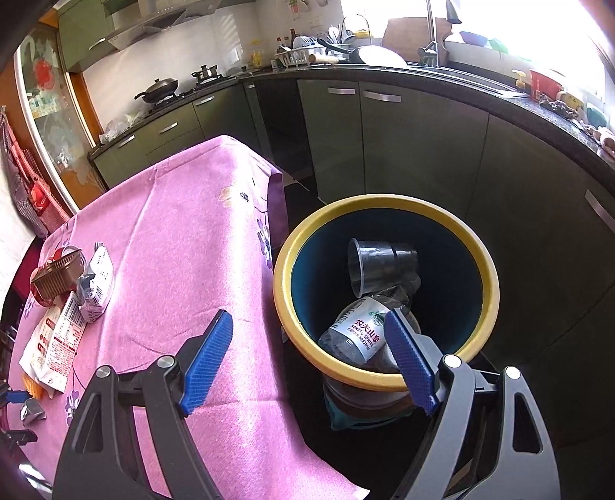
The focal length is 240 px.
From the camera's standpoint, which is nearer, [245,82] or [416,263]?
[416,263]

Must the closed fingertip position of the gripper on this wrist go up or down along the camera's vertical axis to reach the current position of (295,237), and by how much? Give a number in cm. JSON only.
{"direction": "up", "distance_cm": 5.5}

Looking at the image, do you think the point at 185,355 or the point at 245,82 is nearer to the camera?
the point at 185,355

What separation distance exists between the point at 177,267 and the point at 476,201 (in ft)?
1.892

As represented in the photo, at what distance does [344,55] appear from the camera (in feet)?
2.326

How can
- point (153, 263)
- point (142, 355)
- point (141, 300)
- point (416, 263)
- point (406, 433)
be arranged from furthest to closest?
point (406, 433)
point (416, 263)
point (153, 263)
point (141, 300)
point (142, 355)

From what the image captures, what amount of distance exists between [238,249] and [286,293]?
0.200ft

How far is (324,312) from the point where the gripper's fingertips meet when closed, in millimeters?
218

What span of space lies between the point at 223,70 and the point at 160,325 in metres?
2.347

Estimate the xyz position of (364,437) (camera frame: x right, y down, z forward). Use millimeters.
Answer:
(192, 591, 576)

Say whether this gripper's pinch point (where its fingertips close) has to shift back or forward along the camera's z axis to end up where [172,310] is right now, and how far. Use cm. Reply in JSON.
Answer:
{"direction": "forward", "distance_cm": 4.0}

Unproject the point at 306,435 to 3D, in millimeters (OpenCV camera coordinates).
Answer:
(6, 597, 615)

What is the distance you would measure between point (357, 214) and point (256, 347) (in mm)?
209

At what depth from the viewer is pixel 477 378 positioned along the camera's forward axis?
0.199ft

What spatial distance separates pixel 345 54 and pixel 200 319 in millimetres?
1073

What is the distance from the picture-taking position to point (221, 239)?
0.697ft

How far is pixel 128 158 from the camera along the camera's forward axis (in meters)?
1.301

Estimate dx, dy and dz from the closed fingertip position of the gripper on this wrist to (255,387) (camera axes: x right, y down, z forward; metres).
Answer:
(-0.032, 0.048, 0.002)

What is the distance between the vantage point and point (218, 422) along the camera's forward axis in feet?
0.354

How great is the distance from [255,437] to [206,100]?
187.3 cm

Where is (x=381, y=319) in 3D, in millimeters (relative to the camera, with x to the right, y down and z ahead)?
(95, 81, 275)

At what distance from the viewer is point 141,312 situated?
173mm

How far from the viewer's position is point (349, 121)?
70.2cm

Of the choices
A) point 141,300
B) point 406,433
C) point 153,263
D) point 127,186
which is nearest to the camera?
point 141,300

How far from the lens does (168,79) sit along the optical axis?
4.145ft

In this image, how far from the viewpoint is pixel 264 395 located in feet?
0.457

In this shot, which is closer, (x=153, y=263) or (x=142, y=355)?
(x=142, y=355)
